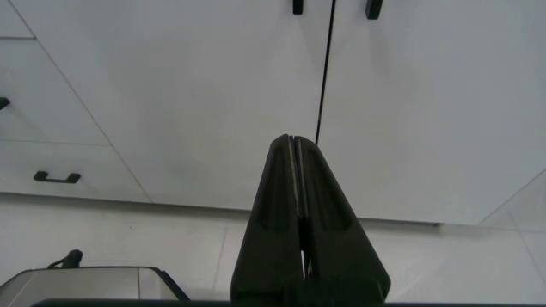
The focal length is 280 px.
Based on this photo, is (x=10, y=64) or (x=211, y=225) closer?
(x=10, y=64)

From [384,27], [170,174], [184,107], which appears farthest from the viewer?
[170,174]

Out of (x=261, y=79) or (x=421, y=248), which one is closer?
(x=261, y=79)

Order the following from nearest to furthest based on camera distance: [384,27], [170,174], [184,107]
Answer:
[384,27]
[184,107]
[170,174]

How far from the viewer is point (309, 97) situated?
17.58 inches

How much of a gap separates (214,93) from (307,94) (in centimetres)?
14.9

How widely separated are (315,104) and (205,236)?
19.15 inches

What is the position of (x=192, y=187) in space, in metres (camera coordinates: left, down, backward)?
(0.204, 0.087, -0.703)

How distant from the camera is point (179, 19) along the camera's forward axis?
0.351 metres

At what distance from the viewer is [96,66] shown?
0.415 metres

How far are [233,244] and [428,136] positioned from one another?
0.523m

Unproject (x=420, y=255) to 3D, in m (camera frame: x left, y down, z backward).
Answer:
(-0.377, 0.261, -0.706)

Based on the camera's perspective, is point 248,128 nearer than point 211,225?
Yes

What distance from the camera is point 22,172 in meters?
0.696

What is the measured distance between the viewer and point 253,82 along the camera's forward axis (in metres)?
0.427

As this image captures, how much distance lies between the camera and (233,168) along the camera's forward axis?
625 mm

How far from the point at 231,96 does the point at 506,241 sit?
80.3 centimetres

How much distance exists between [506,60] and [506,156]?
24.0cm

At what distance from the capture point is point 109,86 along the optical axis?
445mm

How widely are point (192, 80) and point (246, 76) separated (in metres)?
0.085

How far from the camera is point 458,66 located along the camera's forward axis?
386 mm

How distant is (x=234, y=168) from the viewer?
0.625 m

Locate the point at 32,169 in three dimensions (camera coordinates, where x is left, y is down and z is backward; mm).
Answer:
(597, 40, -680)
